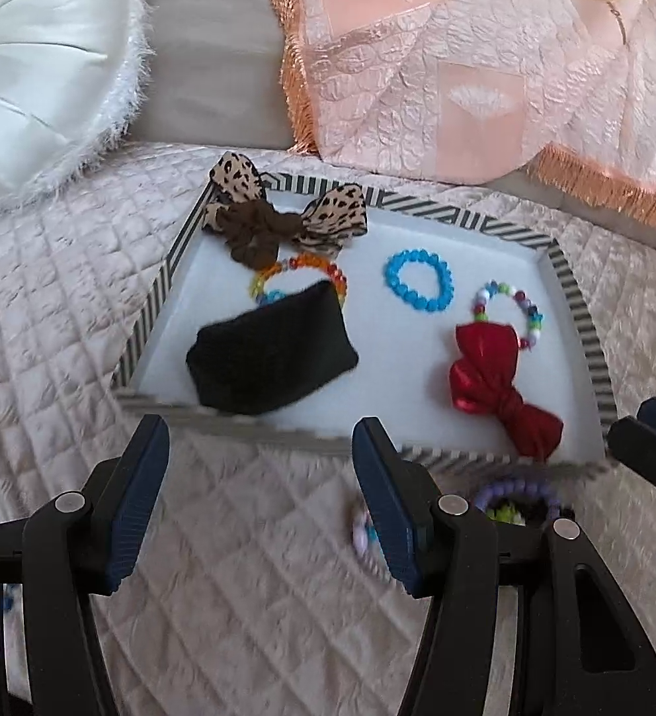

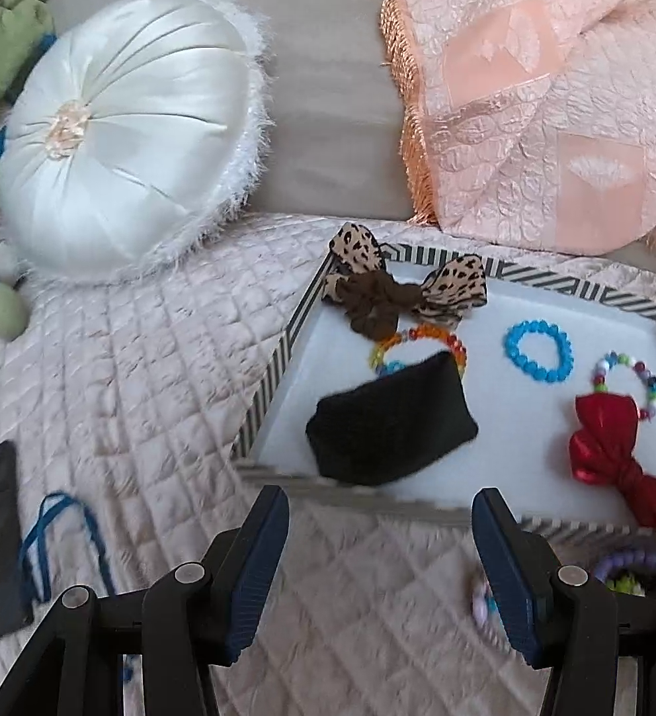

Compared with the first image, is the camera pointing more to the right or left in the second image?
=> Left.
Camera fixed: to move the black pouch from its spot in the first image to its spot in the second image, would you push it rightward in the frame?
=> Yes.
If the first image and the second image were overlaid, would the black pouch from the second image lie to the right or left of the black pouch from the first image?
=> Right.
